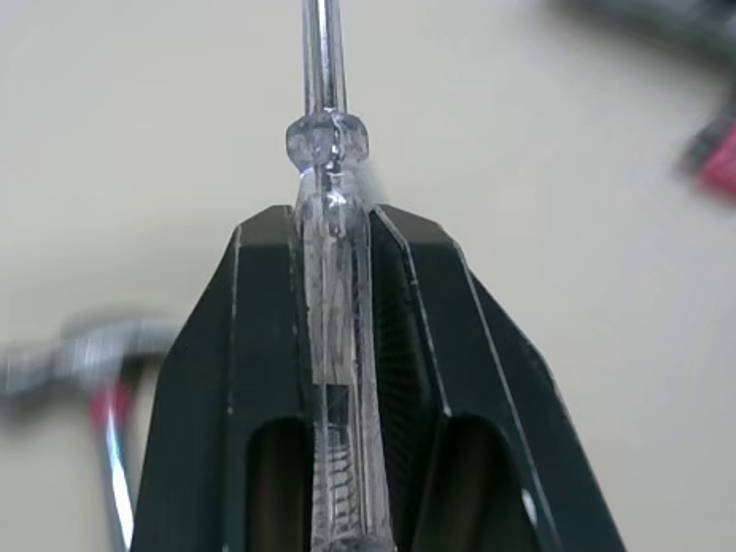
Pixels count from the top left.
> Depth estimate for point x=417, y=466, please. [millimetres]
64
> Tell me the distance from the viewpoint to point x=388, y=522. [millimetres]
79
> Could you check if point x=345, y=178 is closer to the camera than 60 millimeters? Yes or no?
No
